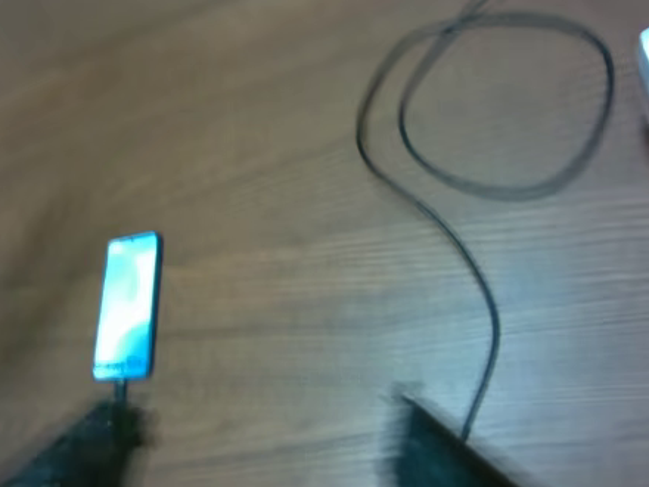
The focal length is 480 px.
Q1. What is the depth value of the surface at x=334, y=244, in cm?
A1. 45.3 centimetres.

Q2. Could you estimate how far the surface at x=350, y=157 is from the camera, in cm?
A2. 48.1 centimetres.

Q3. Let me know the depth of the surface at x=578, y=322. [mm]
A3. 369 millimetres.

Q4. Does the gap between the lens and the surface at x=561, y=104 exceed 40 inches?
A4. No.

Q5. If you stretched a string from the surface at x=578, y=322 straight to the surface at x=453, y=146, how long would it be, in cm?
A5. 17.8 centimetres.

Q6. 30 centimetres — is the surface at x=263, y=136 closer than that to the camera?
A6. No.

